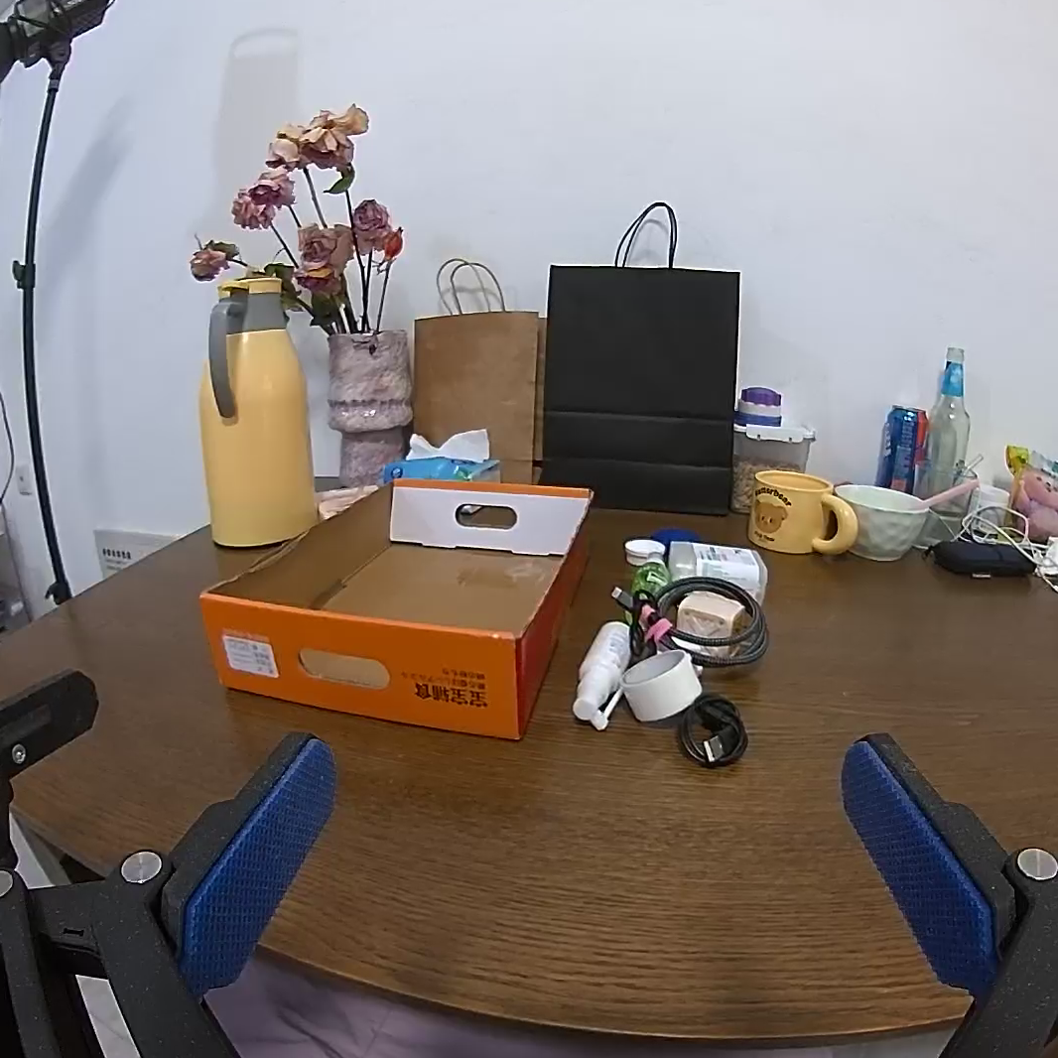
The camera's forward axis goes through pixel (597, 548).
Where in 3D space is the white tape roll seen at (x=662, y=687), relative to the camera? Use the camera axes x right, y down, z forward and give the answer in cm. (4.2, 7.5, 34.5)
